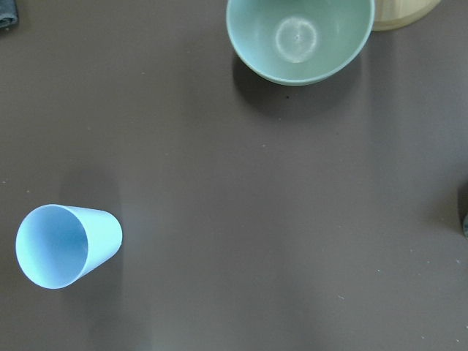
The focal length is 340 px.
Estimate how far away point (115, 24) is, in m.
0.40
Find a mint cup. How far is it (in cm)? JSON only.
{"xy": [63, 241], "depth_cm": 37.1}
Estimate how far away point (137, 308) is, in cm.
38.0
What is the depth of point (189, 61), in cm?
38.4
